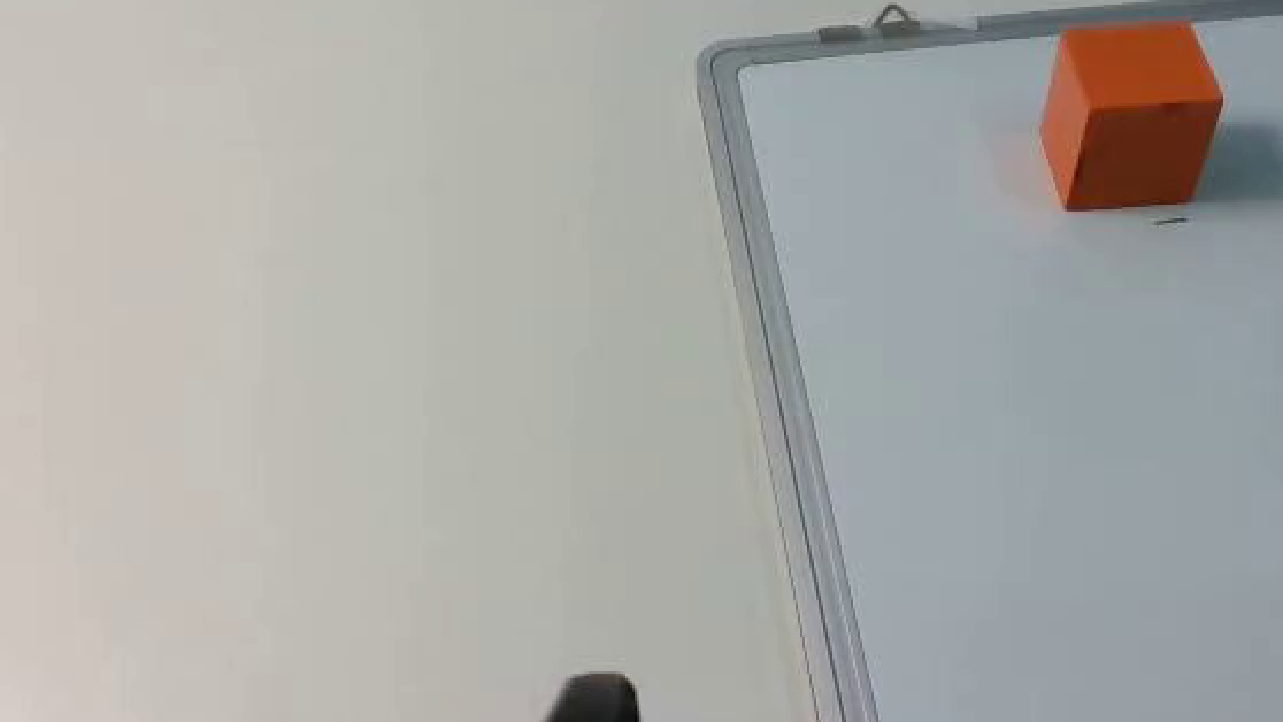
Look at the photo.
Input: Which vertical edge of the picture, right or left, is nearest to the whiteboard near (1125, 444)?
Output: right
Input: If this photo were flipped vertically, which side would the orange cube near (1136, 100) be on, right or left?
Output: right
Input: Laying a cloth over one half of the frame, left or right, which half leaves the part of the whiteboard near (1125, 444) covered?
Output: right
